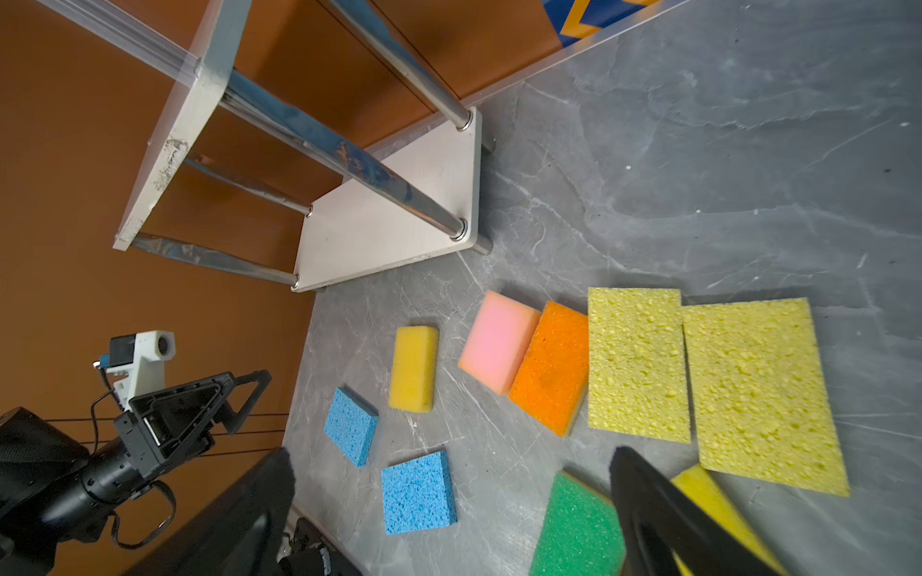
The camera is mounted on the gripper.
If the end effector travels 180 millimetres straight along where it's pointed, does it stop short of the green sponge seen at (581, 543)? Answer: no
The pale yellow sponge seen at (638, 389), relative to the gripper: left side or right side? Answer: right
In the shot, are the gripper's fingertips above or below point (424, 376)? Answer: below
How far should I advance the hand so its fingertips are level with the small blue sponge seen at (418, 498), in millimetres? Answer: 194
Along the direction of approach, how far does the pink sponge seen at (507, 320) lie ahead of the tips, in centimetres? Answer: 25.4
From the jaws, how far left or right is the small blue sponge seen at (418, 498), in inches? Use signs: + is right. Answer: -1.5
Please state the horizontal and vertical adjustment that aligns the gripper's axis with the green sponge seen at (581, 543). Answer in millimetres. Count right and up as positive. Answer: 119, -238
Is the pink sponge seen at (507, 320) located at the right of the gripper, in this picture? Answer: yes
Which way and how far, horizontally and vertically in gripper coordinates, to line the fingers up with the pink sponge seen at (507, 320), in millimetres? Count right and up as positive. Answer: 70, -123
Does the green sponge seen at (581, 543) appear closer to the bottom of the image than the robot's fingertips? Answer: yes
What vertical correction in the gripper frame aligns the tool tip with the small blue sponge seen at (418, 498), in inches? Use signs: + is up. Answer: -13.4
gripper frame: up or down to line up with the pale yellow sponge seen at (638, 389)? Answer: down
